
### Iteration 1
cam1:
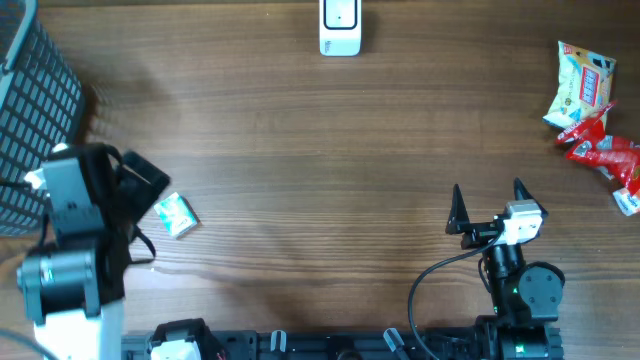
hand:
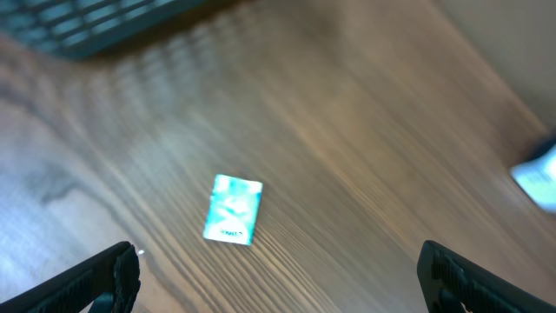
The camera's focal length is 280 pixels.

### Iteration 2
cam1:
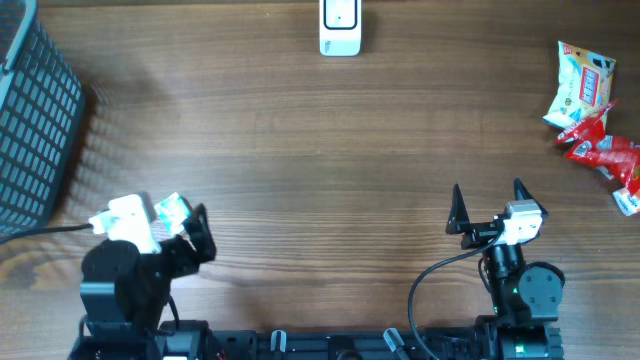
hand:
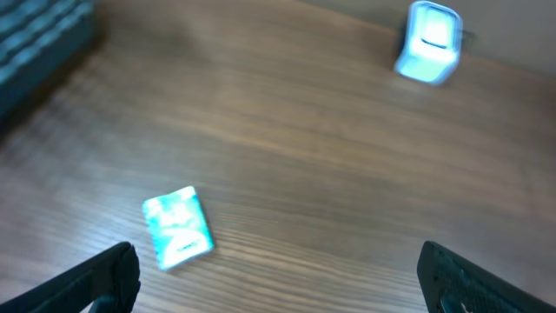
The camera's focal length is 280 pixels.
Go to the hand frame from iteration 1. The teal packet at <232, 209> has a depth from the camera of 324 millimetres.
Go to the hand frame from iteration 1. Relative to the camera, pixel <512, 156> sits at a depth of 487 millimetres.
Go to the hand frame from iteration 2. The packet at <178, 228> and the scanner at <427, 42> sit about 504 millimetres from each other.
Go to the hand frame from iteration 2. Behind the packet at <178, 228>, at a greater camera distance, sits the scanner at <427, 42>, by 200 millimetres.
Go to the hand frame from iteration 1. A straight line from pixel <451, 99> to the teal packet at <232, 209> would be 411 millimetres long.
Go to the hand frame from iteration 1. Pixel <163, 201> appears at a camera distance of 333 millimetres.
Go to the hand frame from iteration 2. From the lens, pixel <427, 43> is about 495 millimetres away.
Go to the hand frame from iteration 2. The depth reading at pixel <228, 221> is 337 millimetres.
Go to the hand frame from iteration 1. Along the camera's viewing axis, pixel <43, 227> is 297 millimetres out.
